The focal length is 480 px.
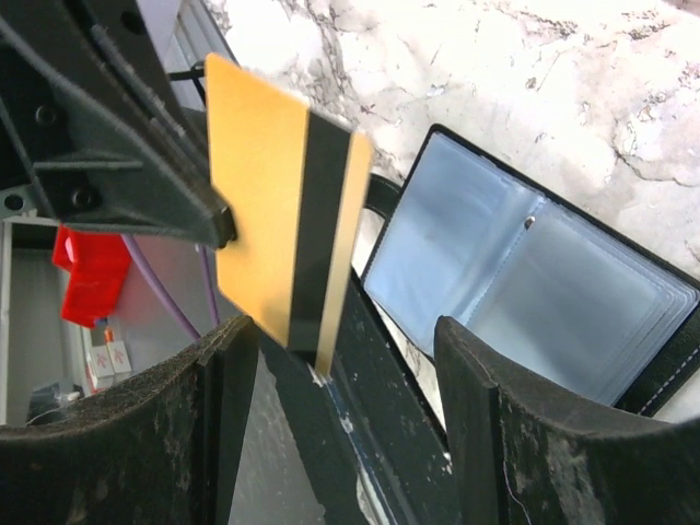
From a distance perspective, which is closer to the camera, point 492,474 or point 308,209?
point 492,474

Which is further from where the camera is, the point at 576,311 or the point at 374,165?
the point at 374,165

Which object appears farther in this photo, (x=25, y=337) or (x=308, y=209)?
(x=25, y=337)

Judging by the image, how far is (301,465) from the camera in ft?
1.108

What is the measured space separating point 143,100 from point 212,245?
52 millimetres

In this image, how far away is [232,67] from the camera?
4.47 inches

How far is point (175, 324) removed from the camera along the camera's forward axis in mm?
567

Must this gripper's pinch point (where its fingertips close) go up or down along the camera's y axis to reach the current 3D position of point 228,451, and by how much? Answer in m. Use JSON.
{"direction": "down", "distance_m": 0.027}

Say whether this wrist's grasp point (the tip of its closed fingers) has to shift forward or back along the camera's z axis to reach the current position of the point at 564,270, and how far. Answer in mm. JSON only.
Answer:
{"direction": "forward", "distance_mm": 32}

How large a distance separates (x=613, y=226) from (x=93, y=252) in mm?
724

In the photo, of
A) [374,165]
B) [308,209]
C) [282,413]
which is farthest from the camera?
[282,413]

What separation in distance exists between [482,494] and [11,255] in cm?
281.9

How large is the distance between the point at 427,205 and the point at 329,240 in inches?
5.10

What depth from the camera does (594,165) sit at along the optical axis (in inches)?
7.24

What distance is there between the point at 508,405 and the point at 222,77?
3.88 inches

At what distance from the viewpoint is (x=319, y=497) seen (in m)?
0.318

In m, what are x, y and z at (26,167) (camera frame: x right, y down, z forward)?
(-0.114, -0.033, 0.168)

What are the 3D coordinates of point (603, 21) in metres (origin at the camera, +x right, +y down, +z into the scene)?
(0.100, -0.095, 0.183)

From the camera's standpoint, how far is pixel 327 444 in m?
0.313

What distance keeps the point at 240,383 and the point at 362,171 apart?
0.067m

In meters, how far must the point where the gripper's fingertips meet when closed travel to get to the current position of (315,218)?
0.044

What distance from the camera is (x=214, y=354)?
0.109m

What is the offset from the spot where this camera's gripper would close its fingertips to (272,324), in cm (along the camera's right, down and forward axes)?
(-2.3, 0.1, 0.7)

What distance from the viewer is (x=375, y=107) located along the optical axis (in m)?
0.291

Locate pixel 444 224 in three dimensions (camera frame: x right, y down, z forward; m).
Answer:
(0.046, -0.018, 0.231)

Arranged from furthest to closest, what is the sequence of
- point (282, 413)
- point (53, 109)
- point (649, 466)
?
1. point (282, 413)
2. point (53, 109)
3. point (649, 466)

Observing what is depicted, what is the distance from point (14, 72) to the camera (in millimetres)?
153
